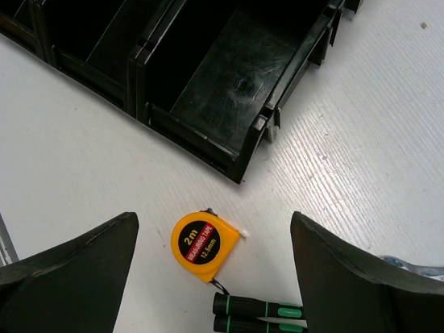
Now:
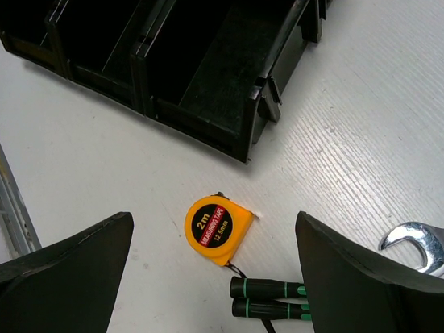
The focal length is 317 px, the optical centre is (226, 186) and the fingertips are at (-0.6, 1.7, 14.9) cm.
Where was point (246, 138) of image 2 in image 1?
[245, 163]
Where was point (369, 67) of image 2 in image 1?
[366, 99]
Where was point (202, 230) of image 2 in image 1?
[189, 245]
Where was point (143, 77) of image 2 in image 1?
[140, 83]
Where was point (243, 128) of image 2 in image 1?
[242, 153]
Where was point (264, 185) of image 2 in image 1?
[253, 205]
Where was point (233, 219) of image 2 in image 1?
[221, 238]
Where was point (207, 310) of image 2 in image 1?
[187, 322]
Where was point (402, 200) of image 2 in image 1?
[382, 234]
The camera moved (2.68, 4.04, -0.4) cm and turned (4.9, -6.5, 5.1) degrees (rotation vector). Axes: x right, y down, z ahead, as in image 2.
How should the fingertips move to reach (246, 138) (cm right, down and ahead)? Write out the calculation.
In image 1: (245, 163)
Lens distortion: small
Corrected for the turn = (245, 163) rotated by (-4.9, 6.5, -5.1) degrees = (280, 187)
Disparity in y = 187 - 138 = 49 px
Pixels from centre = 187 - 186 = 1 px
Depth = (focal length · move down - pixels from centre · move ahead) / disparity = (317 · 4.04 - 1 · (-0.4)) / 49 = (1280.68 - (-0.4)) / 49 = 1281.08 / 49 = 26.1 cm
Right of the camera = (x - centre x) · depth / focal length = (246 - 226) · 26.1 / 317 = 1.6 cm
Down from the camera = (y - centre y) · depth / focal length = (138 - 186) · 26.1 / 317 = -4.0 cm
From the fingertips = (right, down, depth) - fingertips = (1.6, -4.0, 26.1) - (-0.6, 1.7, 14.9) = (2.2, -5.7, 11.2) cm
Between the fingers? no
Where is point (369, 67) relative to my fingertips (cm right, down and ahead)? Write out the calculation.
In image 1: (366, 99)
Lens distortion: small
Corrected for the turn = (366, 99) rotated by (-4.9, 6.5, -5.1) degrees = (400, 109)
Disparity in y = 109 - 67 = 42 px
Pixels from centre = 109 - 186 = -77 px
Depth = (focal length · move down - pixels from centre · move ahead) / disparity = (317 · 4.04 - (-77) · (-0.4)) / 42 = (1280.68 - 30.8) / 42 = 1249.88 / 42 = 29.8 cm
Right of the camera ≈ 13.6 cm
Down from the camera ≈ -11.3 cm
From the fingertips = (right, down, depth) - fingertips = (13.6, -11.3, 29.8) - (-0.6, 1.7, 14.9) = (14.2, -13.0, 14.9) cm
Between the fingers? no
